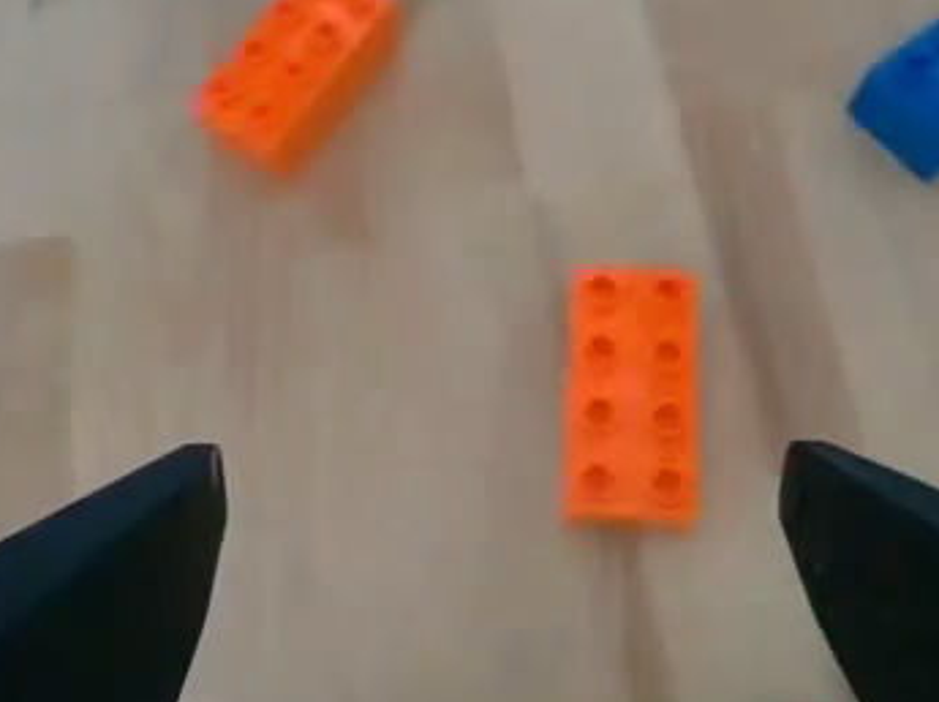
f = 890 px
L/R of the orange block at pixel (635, 393) w.r.t. gripper = right
fingers to the orange block at pixel (635, 393) forward along the gripper's axis (centimetres) = 10
